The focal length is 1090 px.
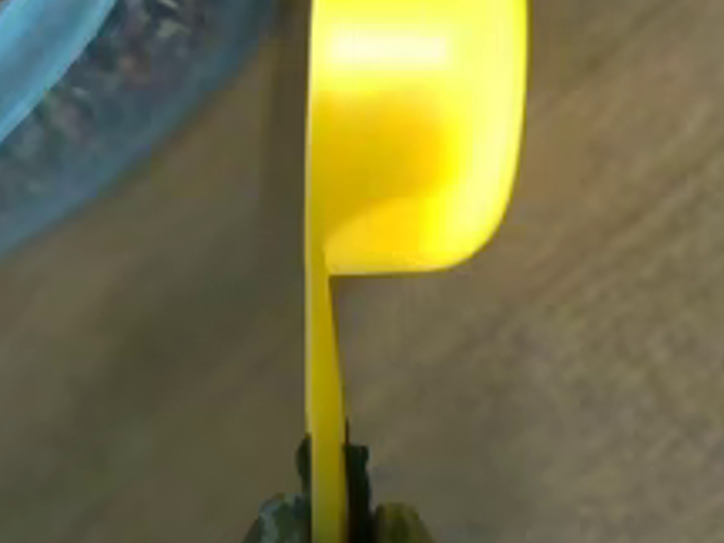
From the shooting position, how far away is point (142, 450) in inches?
10.04

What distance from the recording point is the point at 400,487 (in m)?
0.220

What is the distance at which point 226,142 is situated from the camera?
25.0 centimetres

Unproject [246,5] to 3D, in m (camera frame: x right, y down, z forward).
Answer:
(-0.025, -0.058, 0.231)

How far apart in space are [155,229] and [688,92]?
12.8 centimetres

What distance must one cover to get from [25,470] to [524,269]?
0.462 ft

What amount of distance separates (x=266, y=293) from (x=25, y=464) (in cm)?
8.3

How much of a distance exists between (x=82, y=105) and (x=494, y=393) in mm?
100

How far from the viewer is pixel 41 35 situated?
18.2 cm

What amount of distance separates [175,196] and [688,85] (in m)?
0.121

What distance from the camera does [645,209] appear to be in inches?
7.79

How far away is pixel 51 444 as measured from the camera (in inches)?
10.66

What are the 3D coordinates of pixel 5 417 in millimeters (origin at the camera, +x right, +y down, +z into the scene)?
(-90, 36, 280)

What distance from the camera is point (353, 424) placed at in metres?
0.226

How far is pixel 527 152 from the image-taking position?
21.1cm

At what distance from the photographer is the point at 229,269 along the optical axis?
0.809 feet

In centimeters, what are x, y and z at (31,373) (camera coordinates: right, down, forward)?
(-8.3, 2.5, 27.6)
